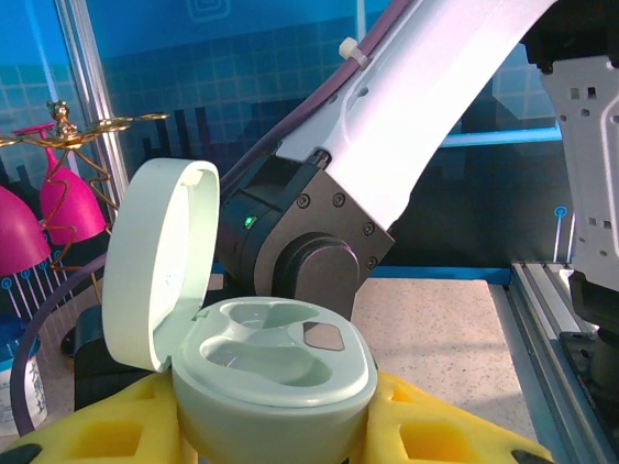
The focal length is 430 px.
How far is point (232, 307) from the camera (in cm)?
10.1
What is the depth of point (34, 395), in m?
0.46
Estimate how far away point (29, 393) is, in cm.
45.5
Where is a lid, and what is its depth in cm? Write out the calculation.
Location: (165, 227)
Endpoints: (141, 367), (176, 160)
Apparent size = √((176 − 141)² + (367 − 160)²) = 210 px
Physical size ≈ 3.9 cm
Depth = focal length × physical size / apparent size = 430 × 3.9 / 210 = 8.0 cm
